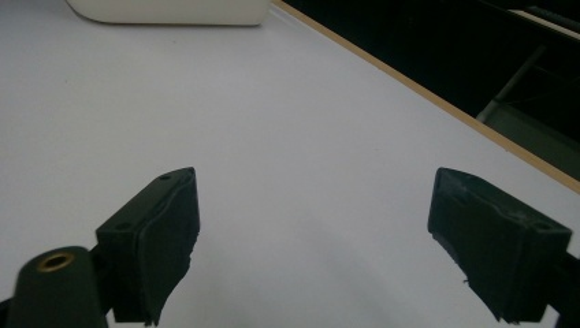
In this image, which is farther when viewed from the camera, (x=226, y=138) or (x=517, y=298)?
(x=226, y=138)

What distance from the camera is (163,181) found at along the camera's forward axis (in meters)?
0.085

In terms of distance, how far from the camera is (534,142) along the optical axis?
4.549 ft

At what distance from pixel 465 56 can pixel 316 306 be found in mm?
1593

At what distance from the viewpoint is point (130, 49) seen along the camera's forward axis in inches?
11.35

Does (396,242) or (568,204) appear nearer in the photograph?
(396,242)

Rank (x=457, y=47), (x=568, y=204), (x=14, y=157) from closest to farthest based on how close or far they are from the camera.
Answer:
(x=14, y=157), (x=568, y=204), (x=457, y=47)

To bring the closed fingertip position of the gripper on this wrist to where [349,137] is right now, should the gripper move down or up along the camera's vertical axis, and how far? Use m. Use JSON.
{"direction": "up", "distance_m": 0.032}

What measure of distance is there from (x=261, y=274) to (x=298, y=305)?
2.5cm

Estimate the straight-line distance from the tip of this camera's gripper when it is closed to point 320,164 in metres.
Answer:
0.128

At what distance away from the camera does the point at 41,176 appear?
0.539 ft

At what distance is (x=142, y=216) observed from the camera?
2.59 inches

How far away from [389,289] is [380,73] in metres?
0.340

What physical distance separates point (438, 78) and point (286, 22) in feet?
4.227

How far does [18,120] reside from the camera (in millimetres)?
188

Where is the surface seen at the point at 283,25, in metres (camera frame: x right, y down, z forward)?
(-0.009, -0.218, 0.466)

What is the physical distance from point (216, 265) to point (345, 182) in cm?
11.8

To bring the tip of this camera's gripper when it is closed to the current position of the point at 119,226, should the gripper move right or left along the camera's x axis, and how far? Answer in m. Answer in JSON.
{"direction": "left", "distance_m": 0.045}

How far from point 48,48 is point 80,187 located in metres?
0.167

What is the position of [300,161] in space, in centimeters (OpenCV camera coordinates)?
(0.8, -0.1, 23.4)

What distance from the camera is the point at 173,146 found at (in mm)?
209

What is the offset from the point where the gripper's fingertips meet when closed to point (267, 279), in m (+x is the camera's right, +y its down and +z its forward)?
(-0.020, 0.054, 0.044)

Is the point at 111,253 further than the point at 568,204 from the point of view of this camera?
No

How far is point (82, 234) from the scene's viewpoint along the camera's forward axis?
14.7 cm

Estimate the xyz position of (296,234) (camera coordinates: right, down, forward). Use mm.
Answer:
(4, 43, 183)

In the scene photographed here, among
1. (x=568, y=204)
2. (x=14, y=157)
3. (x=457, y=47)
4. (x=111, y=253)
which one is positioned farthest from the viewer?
(x=457, y=47)

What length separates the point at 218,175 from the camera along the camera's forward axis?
201mm
